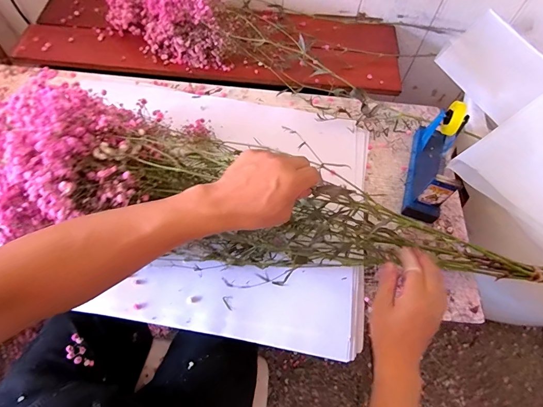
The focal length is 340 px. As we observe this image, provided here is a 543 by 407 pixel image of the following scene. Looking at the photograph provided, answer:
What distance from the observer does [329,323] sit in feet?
1.752

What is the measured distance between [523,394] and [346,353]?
3.206ft

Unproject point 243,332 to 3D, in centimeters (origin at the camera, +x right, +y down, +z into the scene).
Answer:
(-4.3, 19.9, 52.2)

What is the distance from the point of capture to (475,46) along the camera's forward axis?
68.5 centimetres

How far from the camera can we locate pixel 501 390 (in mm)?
1091

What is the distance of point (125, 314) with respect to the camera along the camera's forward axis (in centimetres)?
52.4

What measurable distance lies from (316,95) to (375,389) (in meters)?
0.592

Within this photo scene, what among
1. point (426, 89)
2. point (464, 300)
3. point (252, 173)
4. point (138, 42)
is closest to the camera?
point (252, 173)

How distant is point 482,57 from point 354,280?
527mm

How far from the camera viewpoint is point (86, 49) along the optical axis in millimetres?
813

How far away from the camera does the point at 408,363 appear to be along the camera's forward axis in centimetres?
40.0

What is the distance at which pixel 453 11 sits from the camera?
89.4 cm

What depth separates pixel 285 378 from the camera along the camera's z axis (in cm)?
103.5

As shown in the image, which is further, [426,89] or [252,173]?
[426,89]

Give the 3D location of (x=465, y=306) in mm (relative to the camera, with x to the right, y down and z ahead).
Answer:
(323, 172, 569)

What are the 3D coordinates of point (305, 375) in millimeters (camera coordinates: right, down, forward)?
(103, 525, 1034)

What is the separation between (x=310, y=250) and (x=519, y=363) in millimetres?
1091

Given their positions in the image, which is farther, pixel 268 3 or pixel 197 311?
pixel 268 3

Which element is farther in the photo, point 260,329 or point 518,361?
point 518,361

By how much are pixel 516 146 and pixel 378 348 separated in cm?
48.7

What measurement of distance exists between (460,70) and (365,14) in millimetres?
335

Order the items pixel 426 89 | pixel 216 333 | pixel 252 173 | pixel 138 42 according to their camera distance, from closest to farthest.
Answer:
pixel 252 173, pixel 216 333, pixel 138 42, pixel 426 89

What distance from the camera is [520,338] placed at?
1.169 meters
